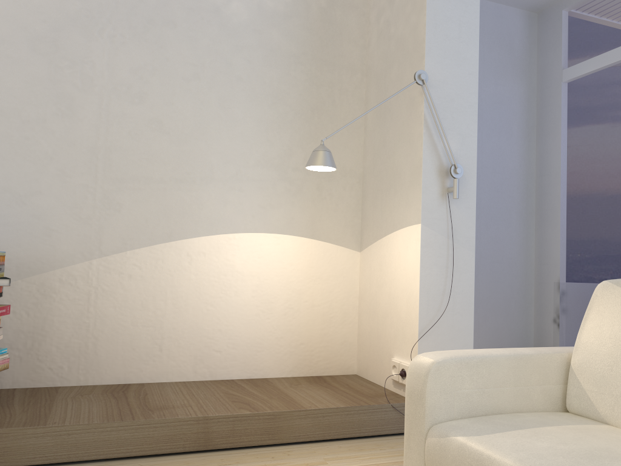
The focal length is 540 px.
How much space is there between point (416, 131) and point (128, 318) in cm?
188

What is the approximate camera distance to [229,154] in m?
3.20

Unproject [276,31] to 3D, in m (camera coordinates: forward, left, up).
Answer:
(3.34, 0.21, 1.25)

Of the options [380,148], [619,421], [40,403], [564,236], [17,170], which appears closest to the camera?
[619,421]

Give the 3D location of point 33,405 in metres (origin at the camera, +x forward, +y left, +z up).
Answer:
(2.46, 1.27, -0.79)

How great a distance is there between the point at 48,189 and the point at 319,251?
5.17 feet

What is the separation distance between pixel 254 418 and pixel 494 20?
4.74 meters

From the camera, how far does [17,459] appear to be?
2.12 m

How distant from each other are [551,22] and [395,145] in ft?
11.4

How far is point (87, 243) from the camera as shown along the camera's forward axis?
9.53 feet

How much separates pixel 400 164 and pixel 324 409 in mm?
1405

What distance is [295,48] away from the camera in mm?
3385

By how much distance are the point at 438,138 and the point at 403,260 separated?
27.1 inches

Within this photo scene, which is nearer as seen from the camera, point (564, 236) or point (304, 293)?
point (304, 293)

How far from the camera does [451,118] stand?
2.93 meters

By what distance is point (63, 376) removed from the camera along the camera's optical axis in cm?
283

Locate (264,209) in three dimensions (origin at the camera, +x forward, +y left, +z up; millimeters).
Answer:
(3268, 278, 142)

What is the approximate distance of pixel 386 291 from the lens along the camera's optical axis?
10.3 feet

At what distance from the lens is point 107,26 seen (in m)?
2.99

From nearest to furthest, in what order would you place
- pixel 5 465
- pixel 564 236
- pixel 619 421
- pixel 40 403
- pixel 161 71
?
1. pixel 619 421
2. pixel 5 465
3. pixel 40 403
4. pixel 161 71
5. pixel 564 236

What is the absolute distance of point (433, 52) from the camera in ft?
9.54

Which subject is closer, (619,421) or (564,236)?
(619,421)

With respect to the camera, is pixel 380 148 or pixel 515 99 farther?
pixel 515 99
